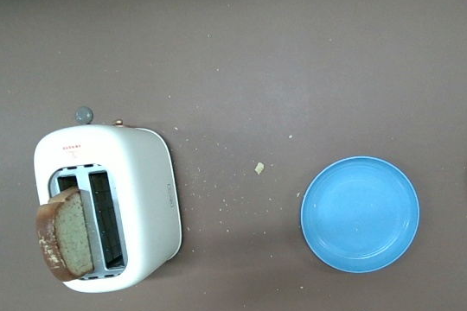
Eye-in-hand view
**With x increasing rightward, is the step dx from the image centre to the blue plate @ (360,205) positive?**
Yes

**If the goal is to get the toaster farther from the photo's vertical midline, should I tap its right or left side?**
Right

